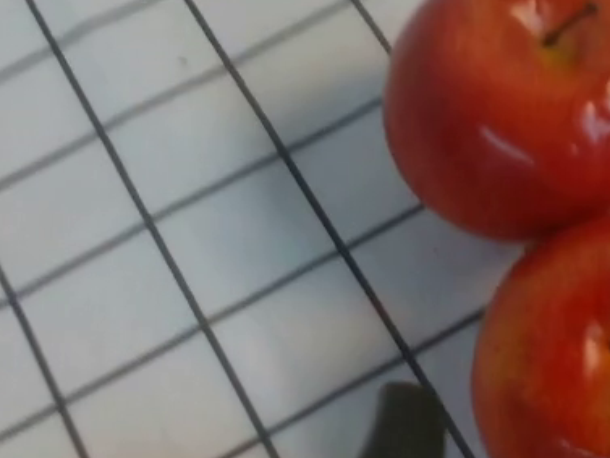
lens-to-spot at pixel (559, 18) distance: 9.3 in
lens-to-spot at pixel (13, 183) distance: 12.9 in
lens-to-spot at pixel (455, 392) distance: 10.8 in
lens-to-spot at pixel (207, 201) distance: 12.2 in
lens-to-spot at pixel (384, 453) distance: 3.8 in
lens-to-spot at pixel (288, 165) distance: 12.2 in
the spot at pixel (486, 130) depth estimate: 9.1 in
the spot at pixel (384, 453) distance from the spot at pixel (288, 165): 8.6 in
